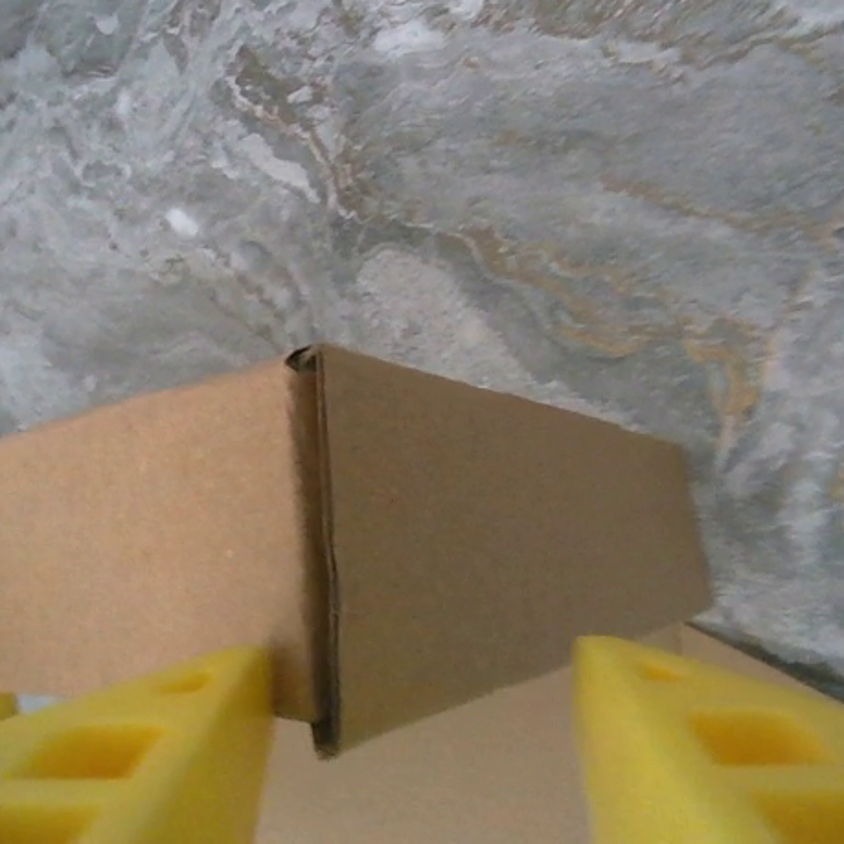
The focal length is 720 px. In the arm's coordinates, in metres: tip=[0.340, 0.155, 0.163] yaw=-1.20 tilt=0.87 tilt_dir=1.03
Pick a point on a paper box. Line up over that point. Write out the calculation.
Paper box: at (418, 532)
Going straight down, the gripper lands at: (577, 637)
Error right in the image ≈ -0.007 m
Error up in the image ≈ 0.019 m
Image right, in the arm's axes = (cos(yaw), sin(yaw)) = (cos(-1.20), sin(-1.20)) = (0.362, -0.932)
Image up, in the arm's axes = (-sin(yaw), cos(yaw)) = (0.932, 0.362)
Move = error right × image right + error up × image up = -0.007 × (0.362, -0.932) + 0.019 × (0.932, 0.362) = (0.015, 0.013) m
New position = tip + move = (0.340, 0.155) + (0.015, 0.013) = (0.355, 0.168) m
Distance to move = √(0.015² + 0.013²) = 0.01985 m
Lined up already (within 0.02 m)? 0.01985 < 0.02, so yes
